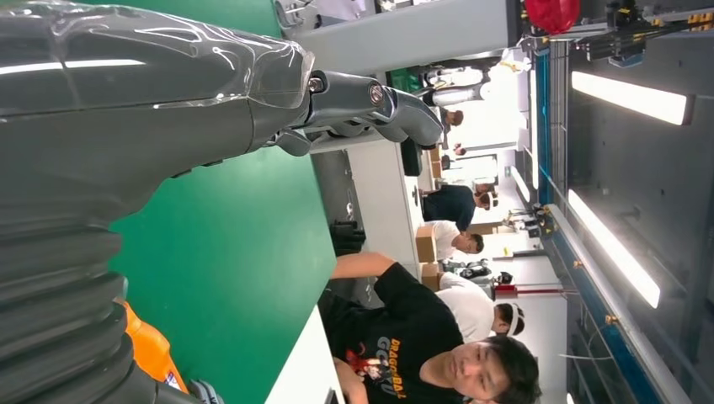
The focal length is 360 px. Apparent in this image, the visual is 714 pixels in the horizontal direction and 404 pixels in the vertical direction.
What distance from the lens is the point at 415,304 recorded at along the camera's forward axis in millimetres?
1172

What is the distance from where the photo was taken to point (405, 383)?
109.0cm

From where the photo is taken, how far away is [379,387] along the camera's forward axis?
1110 millimetres

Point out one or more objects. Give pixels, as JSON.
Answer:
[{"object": "bottle", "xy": [151, 358]}]
